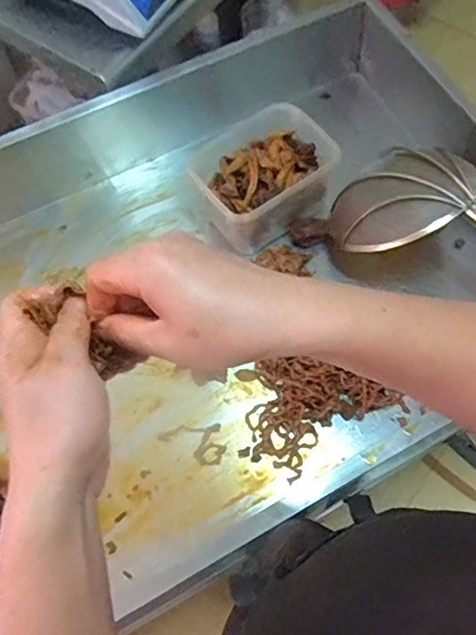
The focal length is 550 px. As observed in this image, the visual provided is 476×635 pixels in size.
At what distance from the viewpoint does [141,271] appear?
0.305m

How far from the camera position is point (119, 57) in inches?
40.31

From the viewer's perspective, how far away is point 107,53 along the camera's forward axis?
1.031 meters

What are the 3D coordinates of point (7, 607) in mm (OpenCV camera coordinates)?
(-114, 144, 270)

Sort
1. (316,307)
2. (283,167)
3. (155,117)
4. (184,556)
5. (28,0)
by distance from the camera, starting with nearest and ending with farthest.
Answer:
(316,307) < (184,556) < (283,167) < (28,0) < (155,117)

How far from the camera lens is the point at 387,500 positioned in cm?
121.8

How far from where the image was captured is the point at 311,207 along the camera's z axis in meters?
1.099

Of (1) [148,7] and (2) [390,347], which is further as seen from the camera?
(1) [148,7]

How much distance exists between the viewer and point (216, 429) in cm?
84.5

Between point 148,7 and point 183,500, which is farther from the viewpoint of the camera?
point 148,7

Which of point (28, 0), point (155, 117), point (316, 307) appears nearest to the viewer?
point (316, 307)

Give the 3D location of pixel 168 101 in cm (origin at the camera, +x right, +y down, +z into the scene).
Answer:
(-12.7, -40.4, 117.1)

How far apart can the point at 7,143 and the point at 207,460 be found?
60.5cm

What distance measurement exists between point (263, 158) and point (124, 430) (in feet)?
1.585

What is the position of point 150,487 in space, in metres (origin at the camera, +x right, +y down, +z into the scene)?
(-0.130, 0.257, 0.818)

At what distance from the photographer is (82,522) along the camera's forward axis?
300 mm

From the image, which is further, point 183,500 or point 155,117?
point 155,117

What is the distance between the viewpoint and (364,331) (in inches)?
11.97

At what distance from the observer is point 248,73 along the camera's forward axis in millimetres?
1155

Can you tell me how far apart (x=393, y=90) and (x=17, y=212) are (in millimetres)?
703

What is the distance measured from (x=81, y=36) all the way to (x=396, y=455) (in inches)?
33.41

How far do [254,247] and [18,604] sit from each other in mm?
796

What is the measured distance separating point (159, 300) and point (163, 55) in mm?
1390
